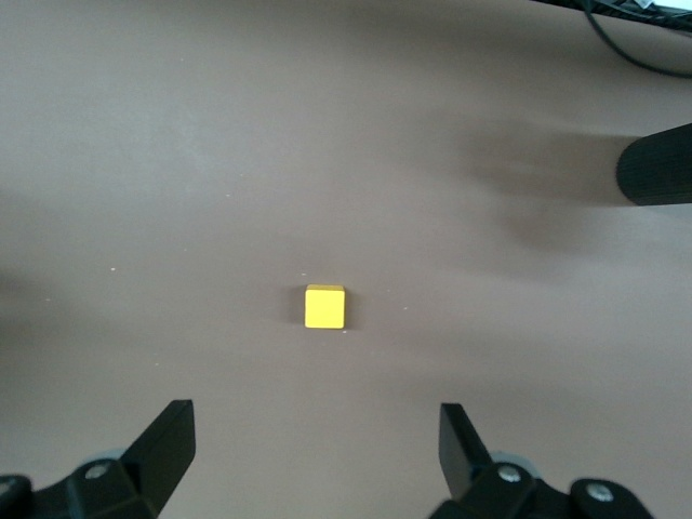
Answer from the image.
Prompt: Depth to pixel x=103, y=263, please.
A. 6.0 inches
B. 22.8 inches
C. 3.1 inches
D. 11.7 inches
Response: B.

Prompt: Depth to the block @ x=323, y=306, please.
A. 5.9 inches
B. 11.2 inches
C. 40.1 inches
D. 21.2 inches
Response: D.

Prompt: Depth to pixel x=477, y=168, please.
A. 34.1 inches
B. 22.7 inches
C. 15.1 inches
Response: B.

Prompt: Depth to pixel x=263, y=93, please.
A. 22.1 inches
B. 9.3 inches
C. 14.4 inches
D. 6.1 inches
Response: A.

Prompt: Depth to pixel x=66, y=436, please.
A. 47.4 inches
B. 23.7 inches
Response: B.

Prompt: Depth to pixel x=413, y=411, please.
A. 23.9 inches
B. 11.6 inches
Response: A.

